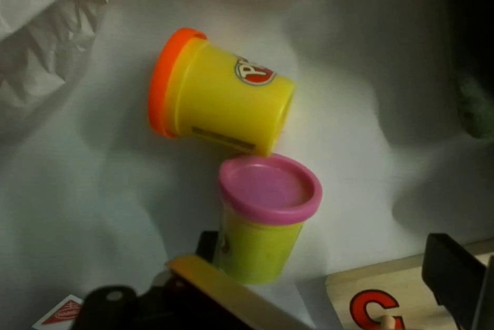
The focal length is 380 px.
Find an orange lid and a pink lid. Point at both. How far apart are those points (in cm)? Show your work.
Orange lid: pixel (186, 33), depth: about 16.7 cm
Pink lid: pixel (270, 187), depth: about 18.3 cm
Gap across the image: about 7.6 cm
Depth gap = 18.3 - 16.7 = 1.6 cm
Total distance = sqrt(gap across the image^2 + depth gap^2) = sqrt(7.6^2 + 1.6^2) = 7.8 cm
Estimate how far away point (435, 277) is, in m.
0.153
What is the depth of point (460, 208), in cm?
18.1
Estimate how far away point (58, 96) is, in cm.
24.6
